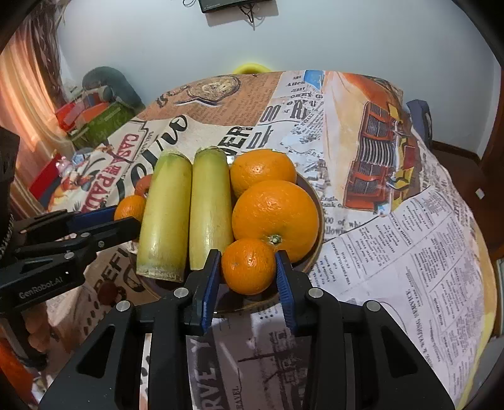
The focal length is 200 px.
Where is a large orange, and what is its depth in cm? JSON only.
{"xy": [275, 212], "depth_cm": 12.3}
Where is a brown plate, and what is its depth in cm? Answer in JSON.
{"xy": [230, 301], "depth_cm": 12.6}
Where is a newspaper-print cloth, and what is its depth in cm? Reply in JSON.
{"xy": [403, 241], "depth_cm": 13.5}
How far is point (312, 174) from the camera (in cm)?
21.2
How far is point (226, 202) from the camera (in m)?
0.152
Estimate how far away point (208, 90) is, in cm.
40.3
